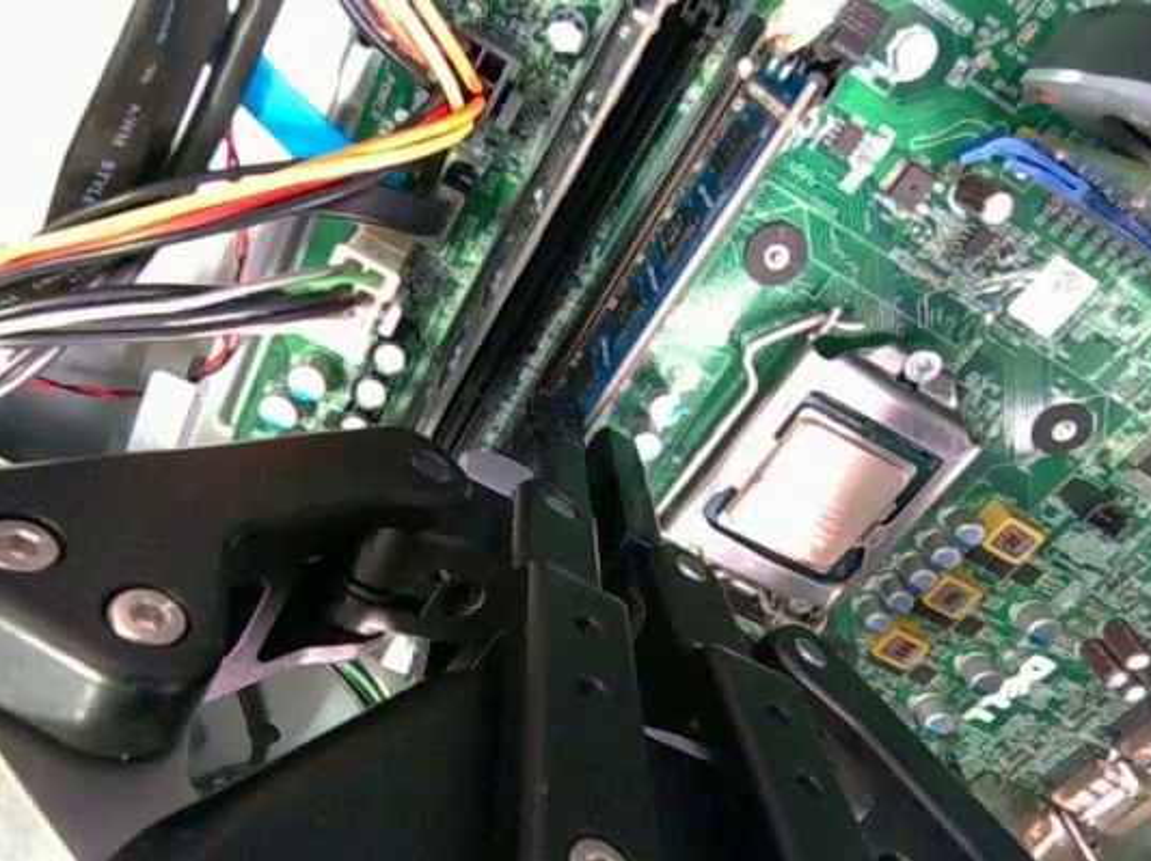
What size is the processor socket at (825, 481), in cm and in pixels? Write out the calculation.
Real size ≈ 3.2 cm
Endpoints: (778, 553), (856, 436)
Size in pixels = sqrt((856 - 778)^2 + (553 - 436)^2) = 141 px
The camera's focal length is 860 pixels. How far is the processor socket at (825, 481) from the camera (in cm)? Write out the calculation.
Depth = focal length * real size / size in pixels = 860 * 3.2 / 141 = 19.5 cm
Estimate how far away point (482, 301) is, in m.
0.153
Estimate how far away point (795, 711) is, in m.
0.099
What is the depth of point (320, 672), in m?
0.241
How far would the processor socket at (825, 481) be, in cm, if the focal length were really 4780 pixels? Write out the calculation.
Depth = focal length * real size / size in pixels = 4780 * 3.2 / 141 = 108.5 cm
